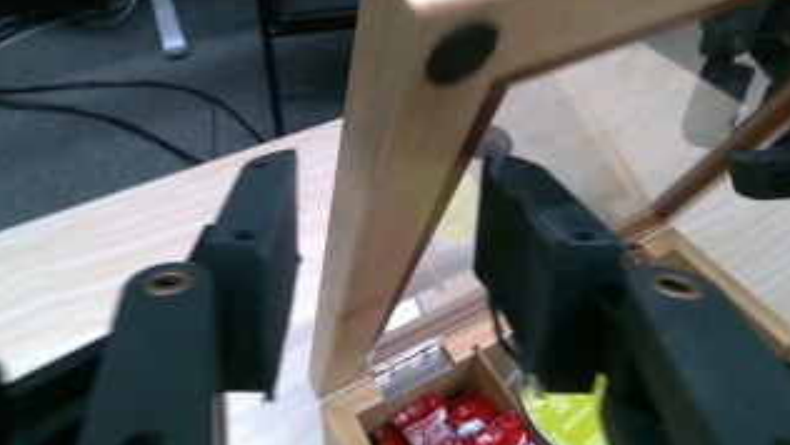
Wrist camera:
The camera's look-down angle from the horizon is 50°.
